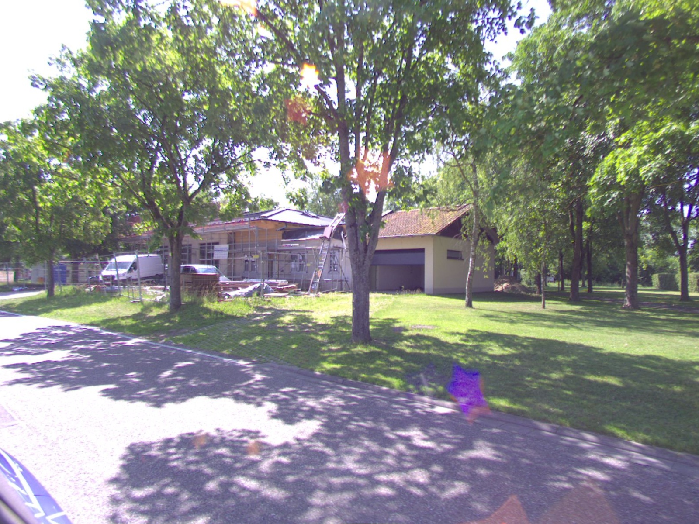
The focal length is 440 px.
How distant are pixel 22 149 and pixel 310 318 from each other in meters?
9.29

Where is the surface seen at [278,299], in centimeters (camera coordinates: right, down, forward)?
(-283, 146, 1757)

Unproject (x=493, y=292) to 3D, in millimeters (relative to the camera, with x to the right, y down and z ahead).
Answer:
(8972, 1813, 26671)

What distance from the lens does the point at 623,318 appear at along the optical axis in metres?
13.6

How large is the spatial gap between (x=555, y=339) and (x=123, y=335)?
32.9 ft

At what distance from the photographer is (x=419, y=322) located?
11.3 m

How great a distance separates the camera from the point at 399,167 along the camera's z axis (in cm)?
904

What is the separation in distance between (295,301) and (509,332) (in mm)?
9545

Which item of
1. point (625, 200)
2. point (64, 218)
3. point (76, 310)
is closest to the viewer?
point (625, 200)

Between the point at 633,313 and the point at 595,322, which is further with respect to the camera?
the point at 633,313

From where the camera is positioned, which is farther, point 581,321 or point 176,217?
point 176,217

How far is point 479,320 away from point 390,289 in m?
16.7

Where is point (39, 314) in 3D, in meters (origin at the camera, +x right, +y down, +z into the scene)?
(-11.60, 1.90, 16.81)

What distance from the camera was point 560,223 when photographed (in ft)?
54.6

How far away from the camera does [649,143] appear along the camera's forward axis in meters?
10.1

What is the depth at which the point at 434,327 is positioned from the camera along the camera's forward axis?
10.5m

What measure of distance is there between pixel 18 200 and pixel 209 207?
1485 cm

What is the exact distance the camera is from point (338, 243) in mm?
28532

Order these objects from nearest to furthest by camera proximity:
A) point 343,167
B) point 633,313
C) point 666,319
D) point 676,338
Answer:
point 343,167 → point 676,338 → point 666,319 → point 633,313

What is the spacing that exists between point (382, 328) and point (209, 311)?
6100mm

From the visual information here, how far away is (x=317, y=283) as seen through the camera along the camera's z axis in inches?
1018

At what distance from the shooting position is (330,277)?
28914 mm

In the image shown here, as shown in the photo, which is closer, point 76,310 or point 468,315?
point 468,315
